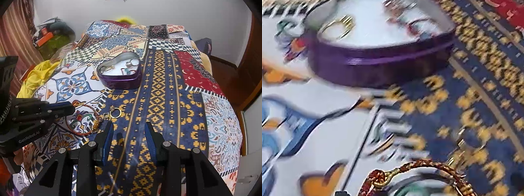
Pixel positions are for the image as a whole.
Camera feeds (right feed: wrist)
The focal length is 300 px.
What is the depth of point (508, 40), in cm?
23.0
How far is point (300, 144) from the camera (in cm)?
16.0
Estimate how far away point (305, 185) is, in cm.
14.3
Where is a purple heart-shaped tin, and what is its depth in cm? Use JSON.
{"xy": [382, 55], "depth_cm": 17.3}
